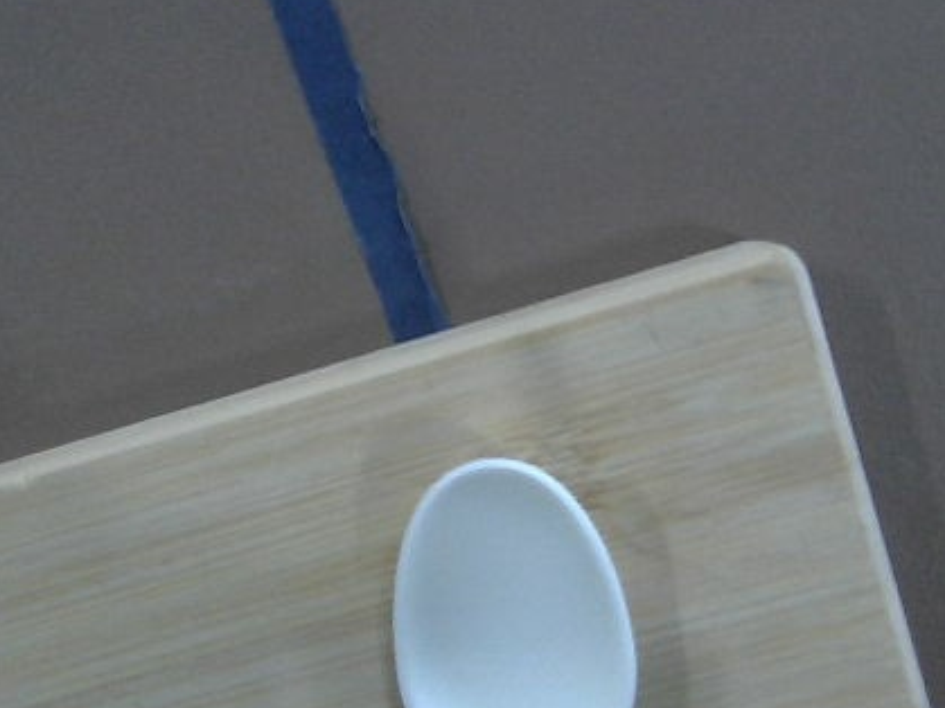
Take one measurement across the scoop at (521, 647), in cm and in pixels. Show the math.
Real size ≈ 3.3 cm
Edge pixels: (395, 647), (632, 647)
Size in pixels = 632 - 395 = 237 px
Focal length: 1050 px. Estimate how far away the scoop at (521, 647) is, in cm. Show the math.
Distance = focal length × real size / size in pixels = 1050 × 3.3 / 237 = 14.6 cm
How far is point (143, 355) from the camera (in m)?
0.17
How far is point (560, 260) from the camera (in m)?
0.17
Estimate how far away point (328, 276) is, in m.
0.17
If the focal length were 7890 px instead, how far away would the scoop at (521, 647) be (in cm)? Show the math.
Distance = focal length × real size / size in pixels = 7890 × 3.3 / 237 = 109.9 cm
